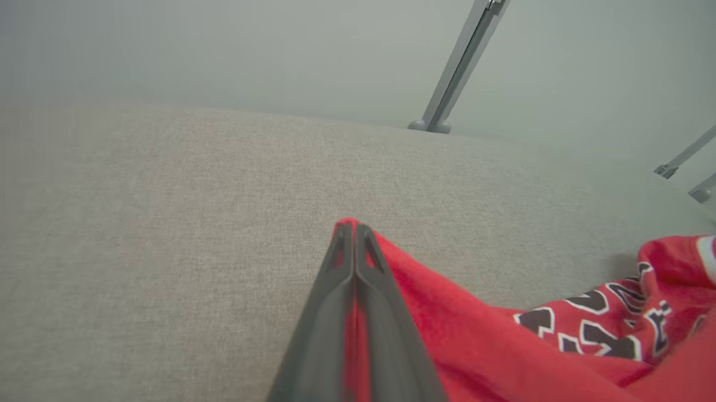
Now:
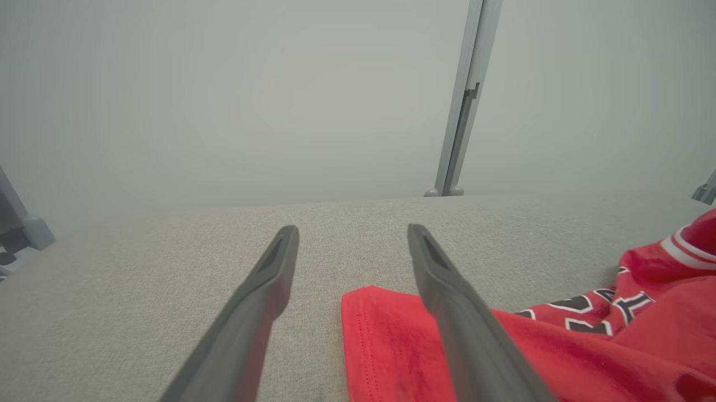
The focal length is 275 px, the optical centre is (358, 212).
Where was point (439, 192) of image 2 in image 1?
[426, 124]
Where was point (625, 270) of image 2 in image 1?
[650, 268]
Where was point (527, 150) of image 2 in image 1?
[529, 94]
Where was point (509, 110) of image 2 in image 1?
[527, 40]
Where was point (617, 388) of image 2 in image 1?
out of view
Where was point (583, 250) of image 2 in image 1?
[590, 229]
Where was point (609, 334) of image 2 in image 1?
[638, 359]
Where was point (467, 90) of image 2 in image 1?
[491, 3]
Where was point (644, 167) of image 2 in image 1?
[625, 136]
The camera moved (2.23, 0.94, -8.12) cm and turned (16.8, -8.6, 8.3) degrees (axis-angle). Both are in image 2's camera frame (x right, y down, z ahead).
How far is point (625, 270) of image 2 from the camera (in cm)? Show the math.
Match in image 1: (650, 268)
Lens distortion: too large to triangulate
Estimated depth ≈ 22.9 cm
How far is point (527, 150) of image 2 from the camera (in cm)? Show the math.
Match in image 1: (529, 94)
Lens distortion: small
Without the rotation = (529, 94) rotated by (-16.8, 8.6, -8.3) degrees = (558, 148)
Parallax in x = 558 - 527 = 31 px
Pixels from centre = 558 - 358 = 200 px
Depth = (focal length × move right - pixels from centre × move ahead) / parallax = (275 × 2.23 - 200 × (-8.12)) / 31 = (613.25 - (-1624)) / 31 = 2237.25 / 31 = 72.2 cm
